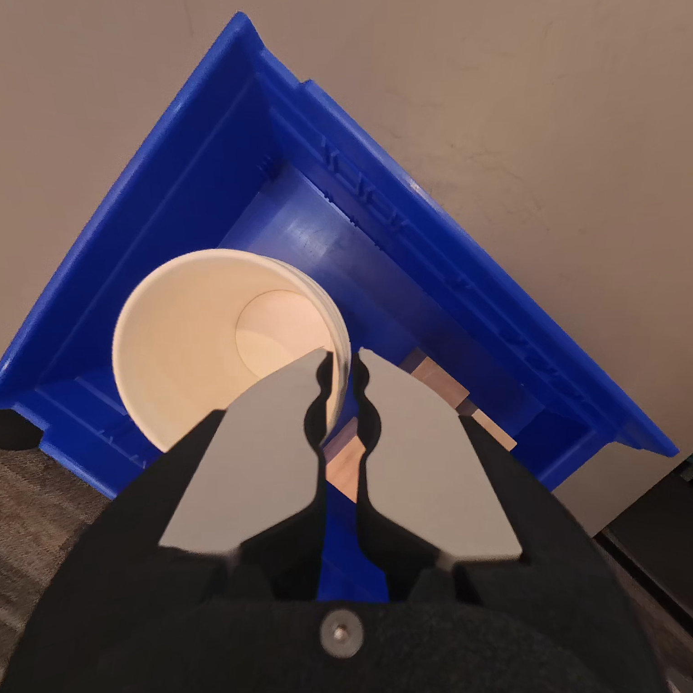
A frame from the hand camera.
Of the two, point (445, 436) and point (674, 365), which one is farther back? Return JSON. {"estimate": "point (674, 365)"}
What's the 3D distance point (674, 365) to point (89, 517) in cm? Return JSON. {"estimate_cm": 148.0}
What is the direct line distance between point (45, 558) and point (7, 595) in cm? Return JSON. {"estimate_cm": 22.2}
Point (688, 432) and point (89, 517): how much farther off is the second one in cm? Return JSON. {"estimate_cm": 84.5}
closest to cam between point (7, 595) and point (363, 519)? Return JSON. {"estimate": "point (363, 519)"}
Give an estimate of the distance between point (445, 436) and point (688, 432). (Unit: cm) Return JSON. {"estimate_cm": 32.0}
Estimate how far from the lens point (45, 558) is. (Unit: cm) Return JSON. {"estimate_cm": 115.1}
